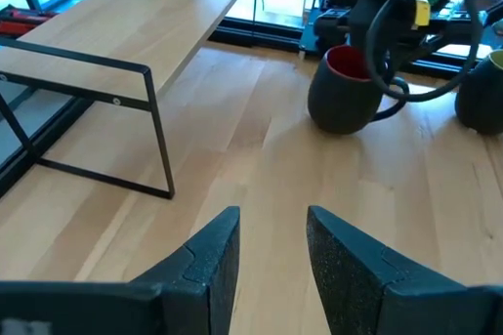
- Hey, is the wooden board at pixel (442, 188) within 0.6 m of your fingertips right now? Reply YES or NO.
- YES
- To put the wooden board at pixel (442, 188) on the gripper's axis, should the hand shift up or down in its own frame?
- down
